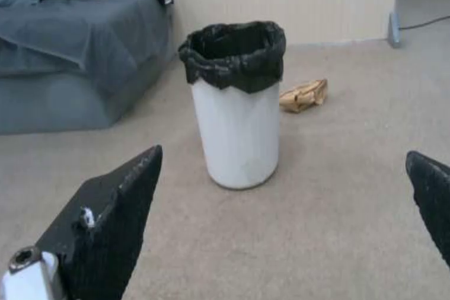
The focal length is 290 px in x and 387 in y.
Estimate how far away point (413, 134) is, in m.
0.84
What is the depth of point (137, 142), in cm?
95.6
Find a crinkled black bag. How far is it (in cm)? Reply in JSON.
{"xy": [232, 64], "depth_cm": 58.3}
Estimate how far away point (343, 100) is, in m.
1.05
